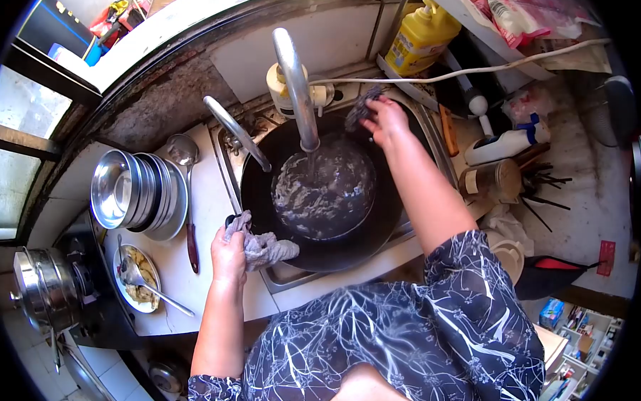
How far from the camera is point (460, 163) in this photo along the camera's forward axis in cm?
48.4

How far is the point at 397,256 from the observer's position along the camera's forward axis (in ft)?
1.52

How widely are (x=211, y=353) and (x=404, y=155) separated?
44.4 cm

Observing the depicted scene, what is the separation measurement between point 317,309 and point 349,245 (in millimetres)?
221

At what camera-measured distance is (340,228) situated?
1.726 ft

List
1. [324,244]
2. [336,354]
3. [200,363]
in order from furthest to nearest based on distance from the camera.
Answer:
[324,244] > [200,363] > [336,354]

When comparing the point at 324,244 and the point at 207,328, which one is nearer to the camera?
the point at 207,328

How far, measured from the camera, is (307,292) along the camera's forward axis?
0.47 meters

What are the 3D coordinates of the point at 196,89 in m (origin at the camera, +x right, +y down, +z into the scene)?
(-0.248, -0.222, 0.351)

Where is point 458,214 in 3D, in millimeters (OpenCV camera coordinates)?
(200, 22, 272)

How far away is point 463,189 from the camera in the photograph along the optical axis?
46.7 centimetres

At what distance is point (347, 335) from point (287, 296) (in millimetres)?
270

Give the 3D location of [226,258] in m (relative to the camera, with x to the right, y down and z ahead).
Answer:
(-0.148, 0.093, 0.319)

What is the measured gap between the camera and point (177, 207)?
41.8cm

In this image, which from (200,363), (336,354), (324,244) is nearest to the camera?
(336,354)

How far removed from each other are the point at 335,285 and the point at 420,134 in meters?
0.43

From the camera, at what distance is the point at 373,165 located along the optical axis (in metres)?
0.53

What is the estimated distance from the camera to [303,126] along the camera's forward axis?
0.635 ft

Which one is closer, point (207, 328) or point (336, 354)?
point (336, 354)

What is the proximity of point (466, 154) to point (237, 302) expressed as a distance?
61.9 cm

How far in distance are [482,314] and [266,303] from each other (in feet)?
1.49

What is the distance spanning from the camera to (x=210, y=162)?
465 mm
